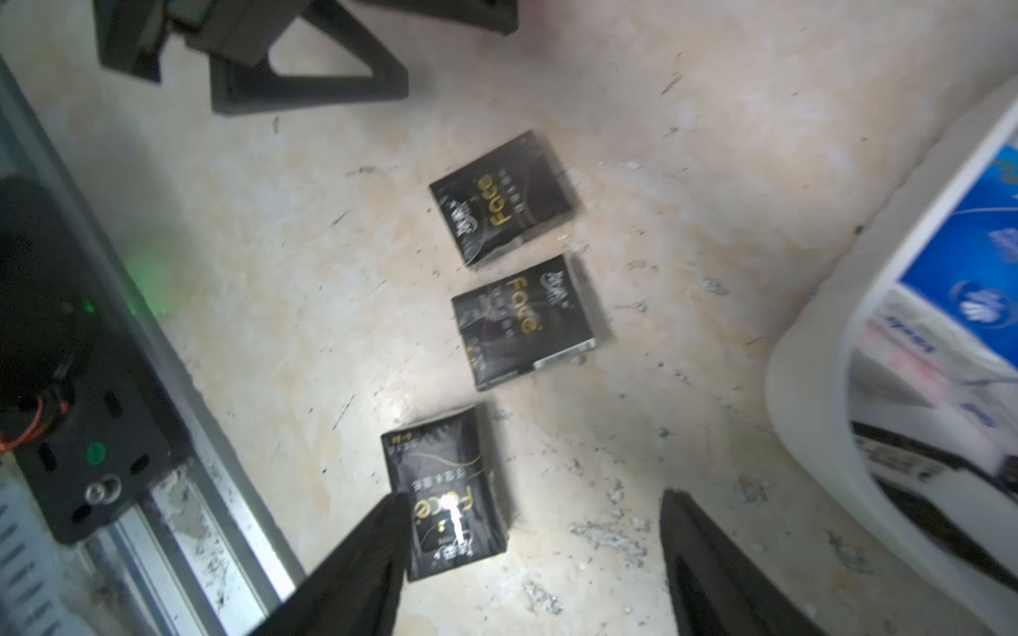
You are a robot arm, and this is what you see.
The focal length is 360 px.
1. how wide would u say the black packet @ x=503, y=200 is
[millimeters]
59 mm.
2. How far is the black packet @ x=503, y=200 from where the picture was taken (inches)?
7.1 in.
